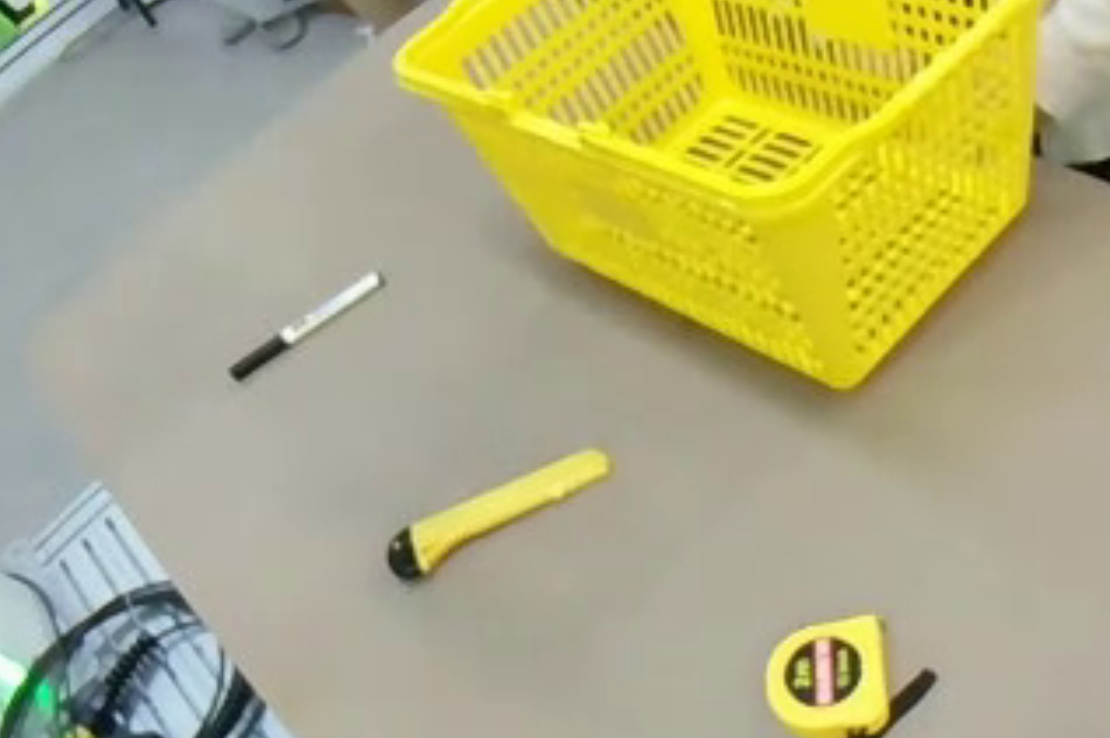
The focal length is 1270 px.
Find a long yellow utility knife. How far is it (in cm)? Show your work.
Location: (456, 526)
Endpoints: (390, 565), (599, 451)
Apparent size = √((599 - 390)² + (565 - 451)²) = 238 px
Physical size ≈ 14.2 cm
Distance = focal length × physical size / apparent size = 1270 × 14.2 / 238 = 75.8 cm
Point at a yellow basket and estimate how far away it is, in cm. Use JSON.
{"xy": [751, 96], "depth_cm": 90.8}
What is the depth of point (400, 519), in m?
0.79
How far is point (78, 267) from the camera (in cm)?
291.6
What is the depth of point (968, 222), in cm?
70.7
